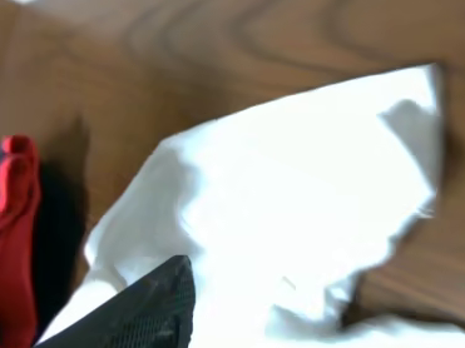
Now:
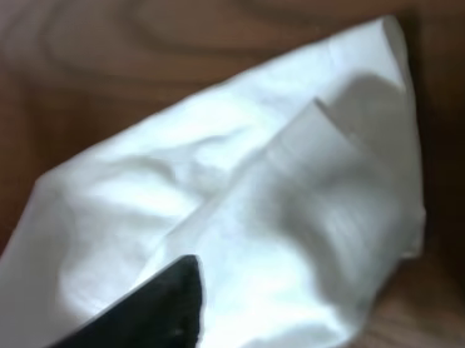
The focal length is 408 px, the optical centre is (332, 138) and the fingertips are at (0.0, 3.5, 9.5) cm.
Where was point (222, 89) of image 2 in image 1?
[309, 94]
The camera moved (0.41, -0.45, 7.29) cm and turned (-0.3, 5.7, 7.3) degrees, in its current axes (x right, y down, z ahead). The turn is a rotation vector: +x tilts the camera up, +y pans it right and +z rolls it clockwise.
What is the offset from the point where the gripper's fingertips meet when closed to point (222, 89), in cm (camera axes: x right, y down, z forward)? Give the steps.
Same point in image 1: (309, 94)
Lens distortion: small
With the camera's turn undone = (309, 94) rotated by (0.3, -5.7, -7.3) degrees = (262, 97)
Disparity in x = 262 - 222 = 40 px
Pixels from centre = 262 - 332 = -70 px
Depth = (focal length * move right - pixels from centre * move ahead) / disparity = (408 * 0.41 - (-70) * 7.29) / 40 = (167.28 - (-510.3)) / 40 = 677.58 / 40 = 16.9 cm
Right of the camera = (x - centre x) * depth / focal length = (222 - 332) * 16.9 / 408 = -4.6 cm
Down from the camera = (y - centre y) * depth / focal length = (89 - 138) * 16.9 / 408 = -2.0 cm
Offset = (right, down, depth) - fingertips = (-4.6, -2.0, 16.9) - (0.0, 3.5, 9.5) = (-4.6, -5.5, 7.4) cm
Would the fingertips close on that exact spot? no
